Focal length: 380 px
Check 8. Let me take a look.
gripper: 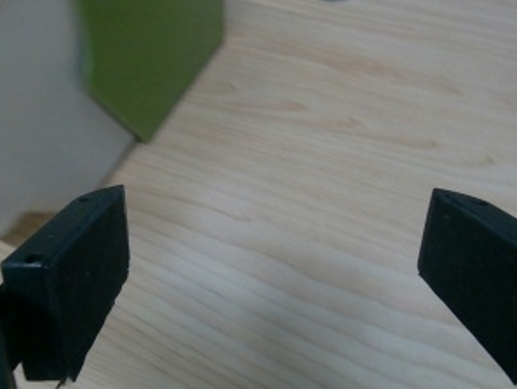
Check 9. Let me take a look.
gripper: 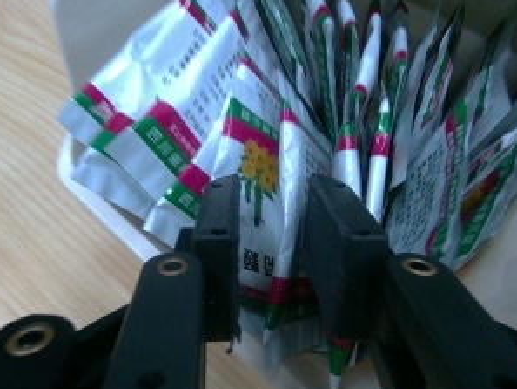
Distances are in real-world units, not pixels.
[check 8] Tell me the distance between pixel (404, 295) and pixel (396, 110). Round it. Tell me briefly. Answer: Around 13 cm, point to point.
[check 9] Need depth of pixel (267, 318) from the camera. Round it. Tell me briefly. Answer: Roughly 10 cm.
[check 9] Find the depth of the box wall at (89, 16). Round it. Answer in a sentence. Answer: It's about 11 cm away.
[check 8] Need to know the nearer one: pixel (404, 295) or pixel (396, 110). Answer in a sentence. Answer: It looks like pixel (404, 295) is nearer.
